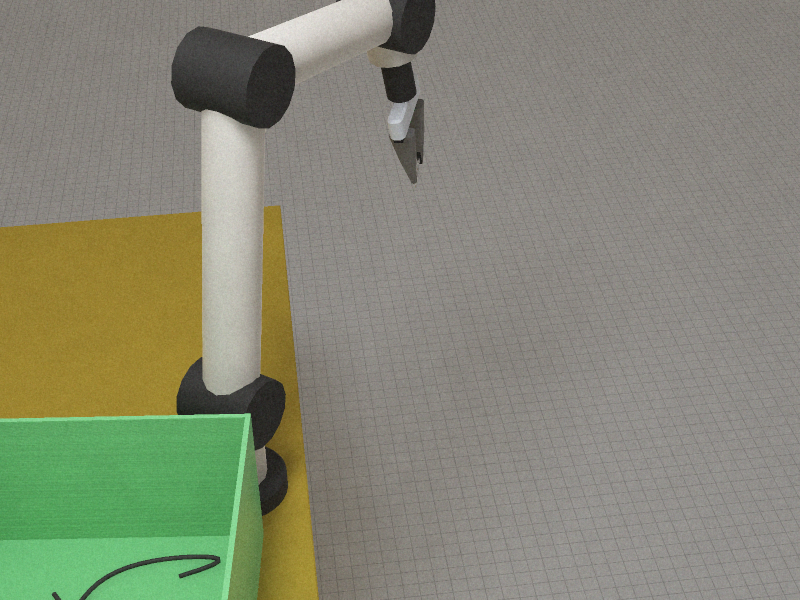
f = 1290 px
1. Work out how far point 399,376 is from the camera's viewpoint. Measure in centimetres.
330
2. Which is farther away in this picture, point 261,50 or point 97,145?
point 97,145
3. Give me the direct distance from point 524,489 to point 17,513. Measure in centimetres.
144
4. Which one is deeper in the image, point 253,557 or point 524,489?
point 524,489
5. i need the depth for point 17,513
Measure in centimetres.
177
